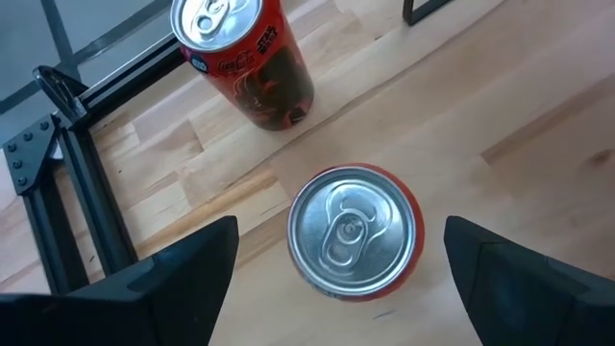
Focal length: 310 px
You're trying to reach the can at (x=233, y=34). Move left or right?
left
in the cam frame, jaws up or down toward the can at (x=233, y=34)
up
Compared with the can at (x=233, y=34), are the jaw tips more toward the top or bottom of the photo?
bottom
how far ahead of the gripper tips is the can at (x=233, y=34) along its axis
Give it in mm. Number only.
82
